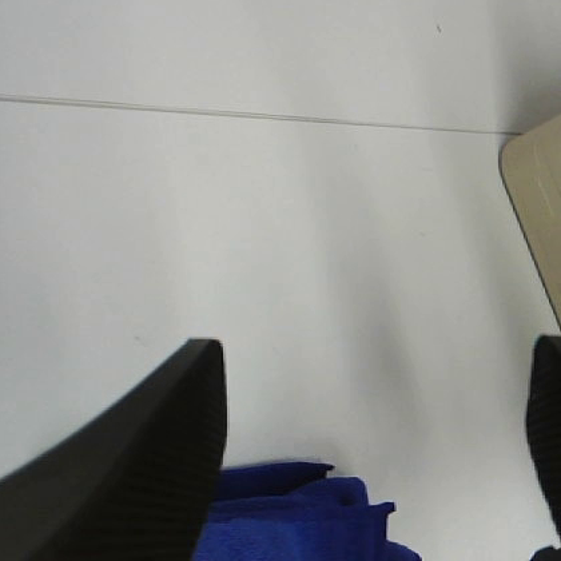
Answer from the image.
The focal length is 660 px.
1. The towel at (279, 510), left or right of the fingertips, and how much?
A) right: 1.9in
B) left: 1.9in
B
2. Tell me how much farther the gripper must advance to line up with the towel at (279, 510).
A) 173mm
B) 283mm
A
